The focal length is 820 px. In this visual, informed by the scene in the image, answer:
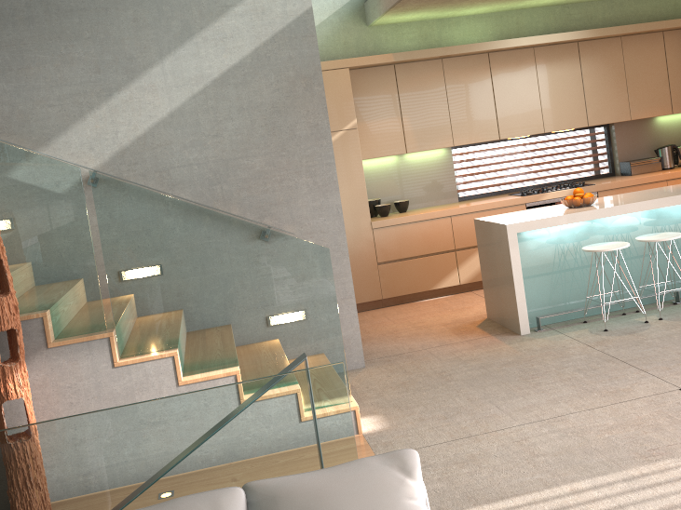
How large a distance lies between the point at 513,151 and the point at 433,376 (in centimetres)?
426

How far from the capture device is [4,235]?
4.61 m

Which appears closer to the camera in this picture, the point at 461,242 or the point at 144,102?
the point at 144,102

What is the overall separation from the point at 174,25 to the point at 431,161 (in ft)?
12.8

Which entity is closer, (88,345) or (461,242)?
(88,345)

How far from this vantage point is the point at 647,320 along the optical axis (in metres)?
6.43

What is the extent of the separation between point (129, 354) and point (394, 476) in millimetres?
2909

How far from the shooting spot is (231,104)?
6.03m

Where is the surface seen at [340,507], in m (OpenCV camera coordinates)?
(0.00, 0.64, 2.14)

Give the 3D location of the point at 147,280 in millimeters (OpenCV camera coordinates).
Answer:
(-1089, 140, 4758)

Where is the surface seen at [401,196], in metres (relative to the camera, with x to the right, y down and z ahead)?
(0.67, -0.64, 9.03)

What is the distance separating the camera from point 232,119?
6039 millimetres

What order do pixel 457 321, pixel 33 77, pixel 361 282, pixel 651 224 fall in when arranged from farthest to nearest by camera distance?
pixel 361 282 → pixel 457 321 → pixel 651 224 → pixel 33 77

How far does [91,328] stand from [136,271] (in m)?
0.40

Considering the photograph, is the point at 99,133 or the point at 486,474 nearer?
the point at 486,474

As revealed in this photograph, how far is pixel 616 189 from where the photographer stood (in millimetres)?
8787

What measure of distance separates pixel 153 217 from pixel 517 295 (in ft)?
10.2

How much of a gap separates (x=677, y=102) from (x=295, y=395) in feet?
25.4

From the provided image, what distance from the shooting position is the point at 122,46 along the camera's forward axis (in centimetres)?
586

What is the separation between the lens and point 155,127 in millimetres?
5955

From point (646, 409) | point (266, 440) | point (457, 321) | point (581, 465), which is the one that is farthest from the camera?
point (457, 321)

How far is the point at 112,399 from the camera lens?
4.71m

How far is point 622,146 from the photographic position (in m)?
9.41
